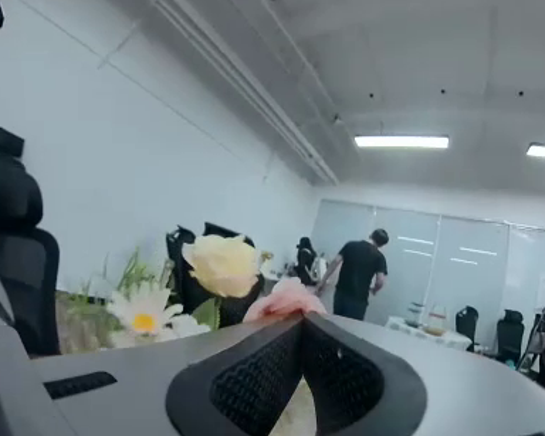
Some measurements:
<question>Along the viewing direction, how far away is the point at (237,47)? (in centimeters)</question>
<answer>230.1 centimeters</answer>
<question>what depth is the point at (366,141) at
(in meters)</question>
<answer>2.549 meters</answer>
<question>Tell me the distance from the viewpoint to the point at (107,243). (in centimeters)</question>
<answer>190.8 centimeters</answer>
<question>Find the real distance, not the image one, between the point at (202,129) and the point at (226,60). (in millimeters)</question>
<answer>854 millimeters</answer>
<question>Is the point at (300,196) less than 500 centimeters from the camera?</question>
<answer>Yes</answer>
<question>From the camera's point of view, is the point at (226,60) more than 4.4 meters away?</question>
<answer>No</answer>
